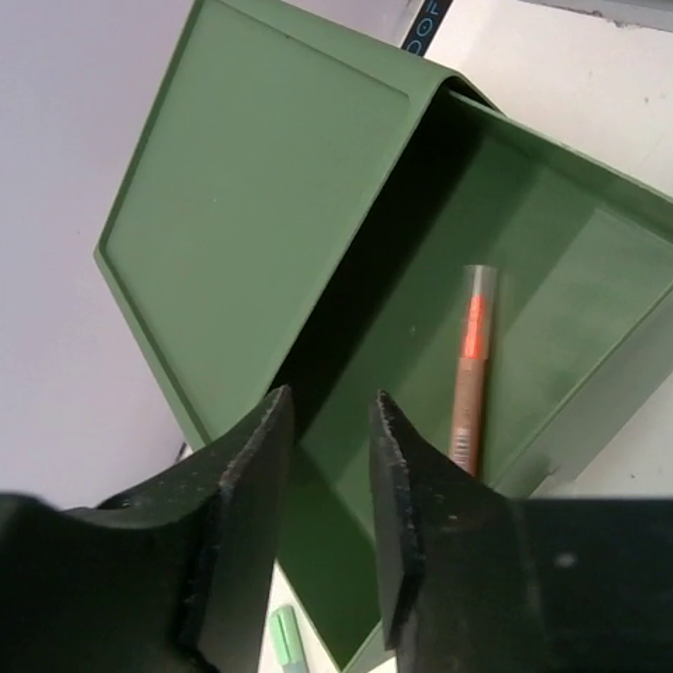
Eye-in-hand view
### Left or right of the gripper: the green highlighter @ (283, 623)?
left

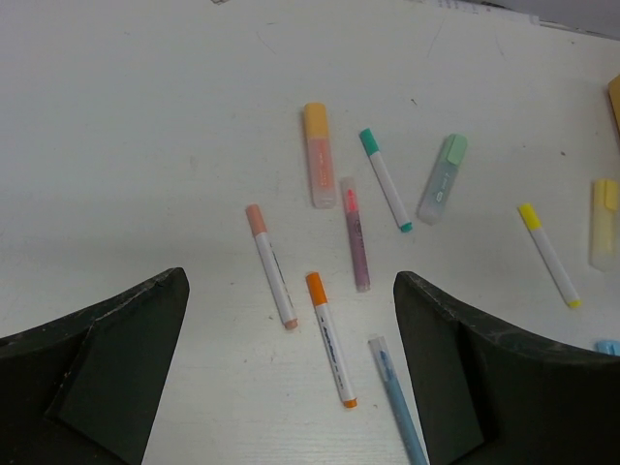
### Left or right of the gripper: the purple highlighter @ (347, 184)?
right

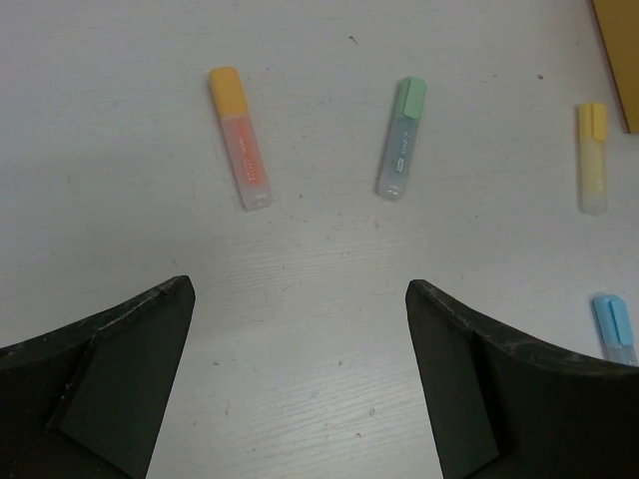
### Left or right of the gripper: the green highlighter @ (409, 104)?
right

